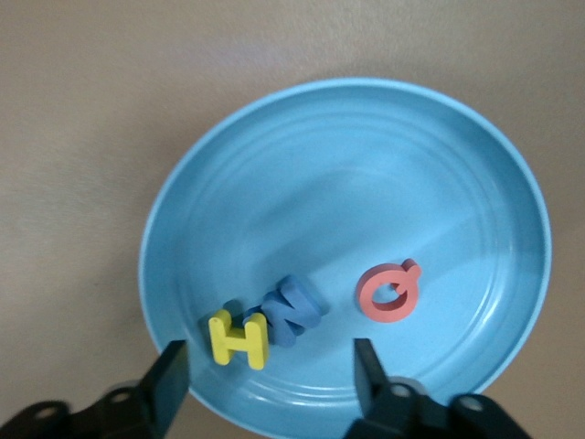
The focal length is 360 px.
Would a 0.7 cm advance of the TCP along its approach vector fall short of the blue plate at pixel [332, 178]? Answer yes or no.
yes
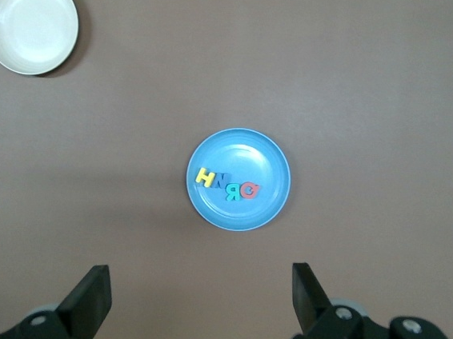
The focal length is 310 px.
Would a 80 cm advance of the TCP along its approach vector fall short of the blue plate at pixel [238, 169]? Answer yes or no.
no
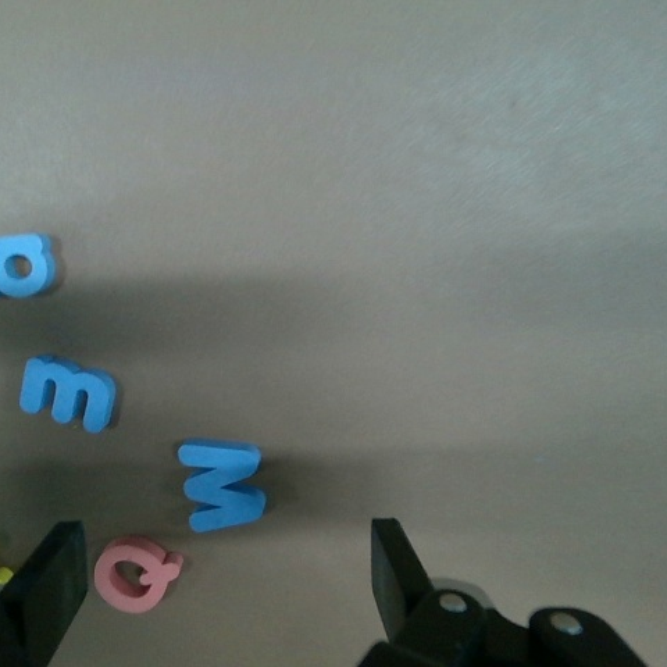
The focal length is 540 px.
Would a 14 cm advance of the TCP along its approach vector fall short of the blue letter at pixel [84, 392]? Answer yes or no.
no
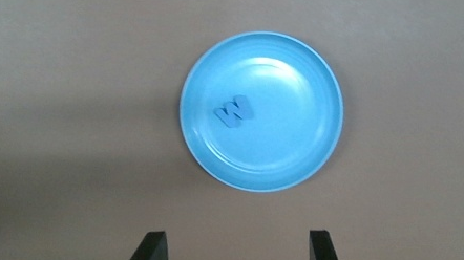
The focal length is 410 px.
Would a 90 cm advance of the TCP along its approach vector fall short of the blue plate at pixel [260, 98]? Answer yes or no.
no
